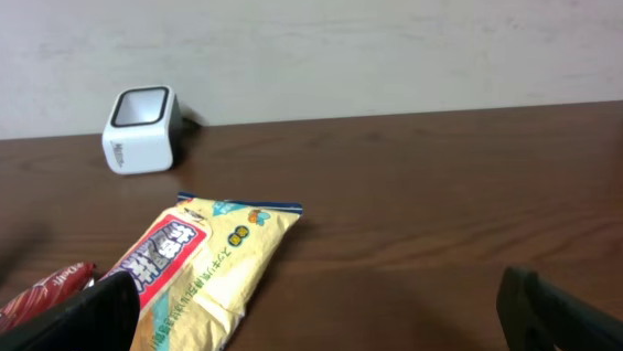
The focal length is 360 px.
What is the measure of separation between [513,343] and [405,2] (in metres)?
0.519

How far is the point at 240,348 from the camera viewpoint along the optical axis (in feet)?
0.863

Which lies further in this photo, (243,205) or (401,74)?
(401,74)

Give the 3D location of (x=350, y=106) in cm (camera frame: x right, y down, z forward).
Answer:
(6.4, -11.4, 59.3)

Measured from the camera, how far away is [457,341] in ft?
0.830

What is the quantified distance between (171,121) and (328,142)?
0.222 m

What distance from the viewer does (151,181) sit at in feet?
1.558

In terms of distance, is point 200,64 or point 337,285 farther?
point 200,64

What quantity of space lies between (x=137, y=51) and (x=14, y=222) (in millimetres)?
290

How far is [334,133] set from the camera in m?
0.556

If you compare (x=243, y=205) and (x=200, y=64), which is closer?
(x=243, y=205)

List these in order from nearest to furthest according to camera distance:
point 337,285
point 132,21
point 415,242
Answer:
point 337,285 < point 415,242 < point 132,21

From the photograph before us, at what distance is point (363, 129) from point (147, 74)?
35.4 cm

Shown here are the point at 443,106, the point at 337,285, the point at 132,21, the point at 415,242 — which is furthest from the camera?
the point at 443,106

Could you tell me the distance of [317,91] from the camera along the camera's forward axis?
58.0 cm

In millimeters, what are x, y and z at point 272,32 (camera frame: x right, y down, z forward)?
(-57, -214, 533)

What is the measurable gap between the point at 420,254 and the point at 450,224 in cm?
5.6

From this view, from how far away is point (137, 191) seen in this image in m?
0.459

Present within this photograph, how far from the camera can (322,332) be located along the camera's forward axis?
0.268 meters

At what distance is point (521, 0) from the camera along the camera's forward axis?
0.509m

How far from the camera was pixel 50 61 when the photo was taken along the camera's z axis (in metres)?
0.555

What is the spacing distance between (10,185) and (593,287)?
2.248ft

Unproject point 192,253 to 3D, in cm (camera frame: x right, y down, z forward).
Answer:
(-9.0, 5.9, 27.1)
